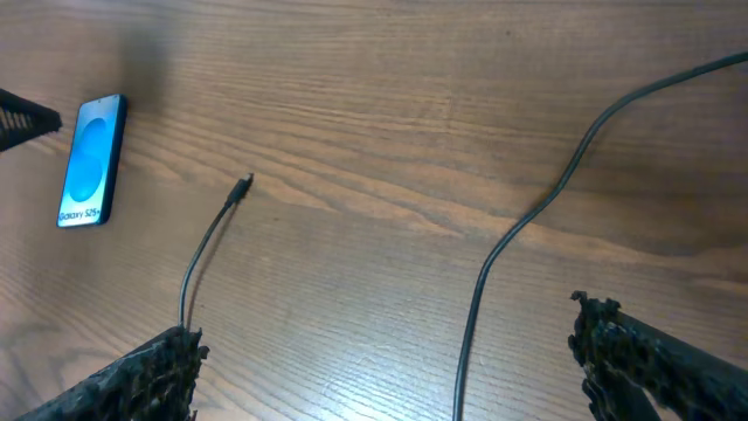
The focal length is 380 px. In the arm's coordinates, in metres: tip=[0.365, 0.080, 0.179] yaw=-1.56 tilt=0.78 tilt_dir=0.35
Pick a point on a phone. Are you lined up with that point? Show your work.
Phone: at (87, 198)
Going straight down, the gripper lands at: (456, 333)
Error right in the picture ≈ -0.389 m
Error up in the picture ≈ 0.137 m
Picture right, in the arm's axes = (cos(yaw), sin(yaw)) = (cos(-1.56), sin(-1.56)) = (0.011, -1.000)
Picture up, in the arm's axes = (-sin(yaw), cos(yaw)) = (1.000, 0.011)
Move = error right * picture right + error up * picture up = -0.389 * (0.011, -1.000) + 0.137 * (1.000, 0.011) = (0.133, 0.391) m
Goal = tip + move = (0.365, 0.080) + (0.133, 0.391) = (0.498, 0.471) m
Length of the move = sqrt(0.133^2 + 0.391^2) = 0.413 m
Lined up (within 0.02 m)? 0.413 >= 0.02, so no
